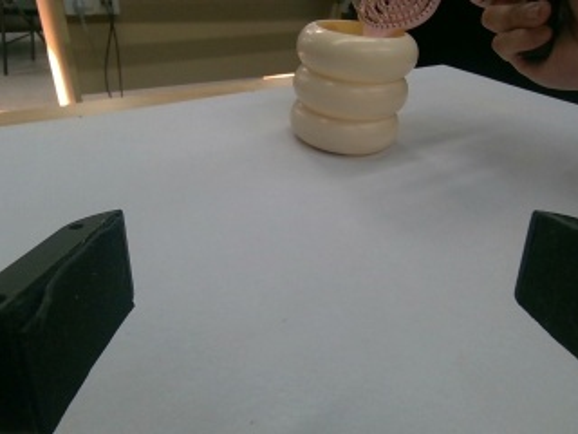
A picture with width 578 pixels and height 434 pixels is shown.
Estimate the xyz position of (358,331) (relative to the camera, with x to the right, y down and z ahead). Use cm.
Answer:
(3.4, 5.7, 19.4)

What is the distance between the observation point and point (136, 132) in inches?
14.15

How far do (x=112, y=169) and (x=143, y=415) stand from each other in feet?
0.675

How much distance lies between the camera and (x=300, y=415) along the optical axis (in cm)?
15.7

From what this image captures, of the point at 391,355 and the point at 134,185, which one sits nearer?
the point at 391,355

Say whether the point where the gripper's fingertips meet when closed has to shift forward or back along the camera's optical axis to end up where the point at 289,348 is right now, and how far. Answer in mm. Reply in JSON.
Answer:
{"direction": "forward", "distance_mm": 71}

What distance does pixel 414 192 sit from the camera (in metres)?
0.314

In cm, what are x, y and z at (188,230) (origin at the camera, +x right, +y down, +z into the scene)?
(-6.4, 0.9, 24.8)

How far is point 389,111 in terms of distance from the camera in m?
0.336

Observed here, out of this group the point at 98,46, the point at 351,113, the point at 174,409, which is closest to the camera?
the point at 174,409

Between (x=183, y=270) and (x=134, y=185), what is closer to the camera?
(x=183, y=270)

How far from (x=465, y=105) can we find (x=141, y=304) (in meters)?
0.471

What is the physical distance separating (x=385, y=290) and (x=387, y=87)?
181 millimetres

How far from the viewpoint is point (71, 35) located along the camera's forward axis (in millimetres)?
1306

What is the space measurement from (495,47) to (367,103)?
0.126m

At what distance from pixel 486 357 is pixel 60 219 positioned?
255 mm

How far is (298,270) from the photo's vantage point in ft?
0.744

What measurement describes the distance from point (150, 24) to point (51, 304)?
1.584 m

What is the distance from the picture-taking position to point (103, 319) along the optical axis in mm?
79

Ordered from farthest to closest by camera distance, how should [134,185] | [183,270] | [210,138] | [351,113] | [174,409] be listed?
1. [210,138]
2. [351,113]
3. [134,185]
4. [183,270]
5. [174,409]

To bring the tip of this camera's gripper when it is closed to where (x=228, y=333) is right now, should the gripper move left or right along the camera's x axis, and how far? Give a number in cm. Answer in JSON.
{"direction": "left", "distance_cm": 3.7}

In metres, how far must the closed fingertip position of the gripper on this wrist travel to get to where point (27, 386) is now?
0.075

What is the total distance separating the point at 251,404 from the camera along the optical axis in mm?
159

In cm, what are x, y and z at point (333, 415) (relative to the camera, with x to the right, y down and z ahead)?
(1.8, 8.0, 15.8)

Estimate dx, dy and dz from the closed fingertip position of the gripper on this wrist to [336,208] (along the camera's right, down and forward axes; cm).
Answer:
(2.7, -0.8, 17.2)

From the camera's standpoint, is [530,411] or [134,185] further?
[134,185]

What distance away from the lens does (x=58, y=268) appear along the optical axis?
6.6 centimetres
